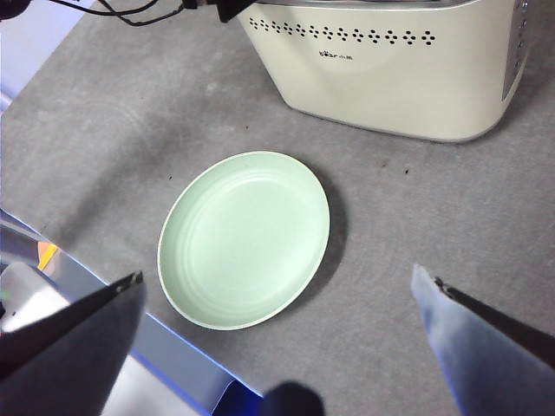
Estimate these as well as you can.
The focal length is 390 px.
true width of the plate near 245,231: 0.20 meters
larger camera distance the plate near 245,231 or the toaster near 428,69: The plate
